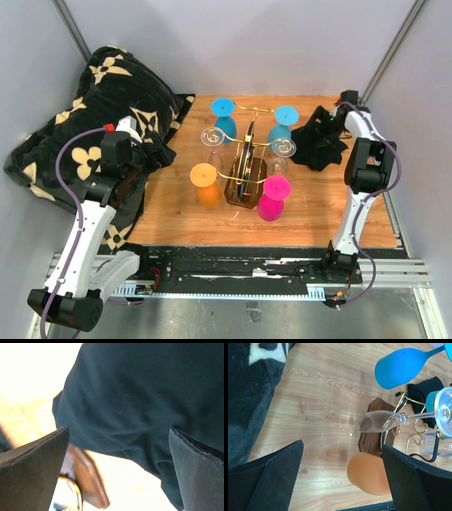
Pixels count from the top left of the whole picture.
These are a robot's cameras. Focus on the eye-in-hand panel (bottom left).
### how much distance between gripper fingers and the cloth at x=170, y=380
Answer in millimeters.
63 mm

